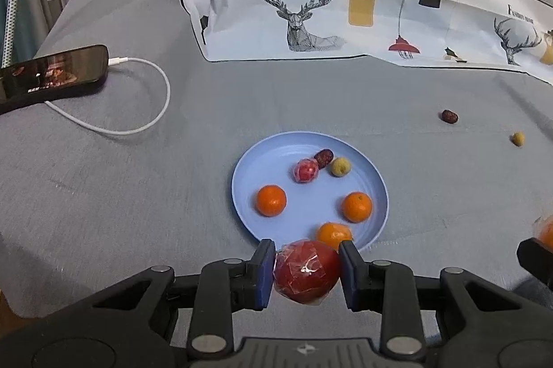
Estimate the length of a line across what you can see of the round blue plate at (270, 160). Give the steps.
Physical span ≈ 20.0 cm
Edge pixels: (231, 189), (387, 191)
Span in the image = sqrt((387 - 231)^2 + (191 - 189)^2) = 156 px
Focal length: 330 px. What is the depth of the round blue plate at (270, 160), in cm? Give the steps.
Depth = focal length * physical span / span in the image = 330 * 20.0 / 156 = 42.3 cm
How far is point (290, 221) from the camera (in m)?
0.397
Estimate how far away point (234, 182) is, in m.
0.393
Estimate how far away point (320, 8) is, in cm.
68.5
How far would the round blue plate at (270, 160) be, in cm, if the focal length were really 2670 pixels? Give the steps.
Depth = focal length * physical span / span in the image = 2670 * 20.0 / 156 = 342.3 cm
